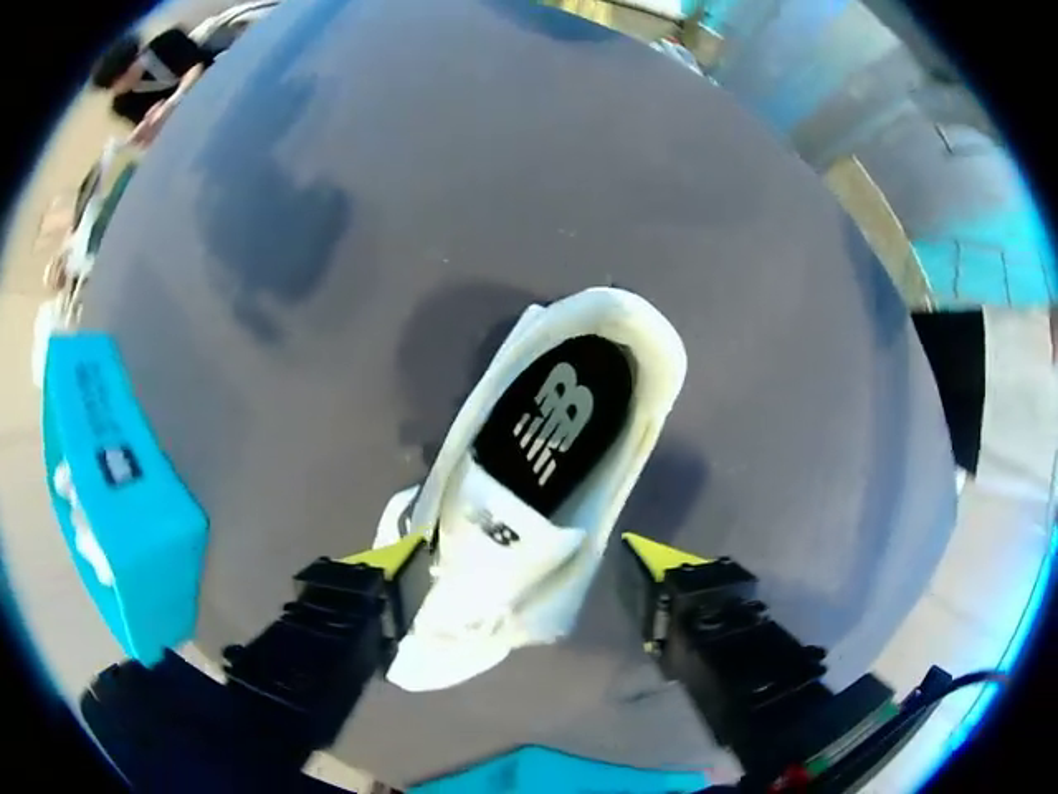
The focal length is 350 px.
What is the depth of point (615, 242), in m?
0.208
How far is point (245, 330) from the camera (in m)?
0.213
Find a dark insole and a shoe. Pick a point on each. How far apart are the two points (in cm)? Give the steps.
Dark insole: pixel (552, 425), depth ≈ 17.6 cm
Shoe: pixel (564, 371), depth ≈ 17.1 cm
Offset across the image ≈ 2.8 cm
Depth offset = 17.6 - 17.1 = 0.5 cm
Distance = √(offset across the image² + depth offset²) = √(2.8² + 0.5²) = 2.8 cm
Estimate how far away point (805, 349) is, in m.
0.212
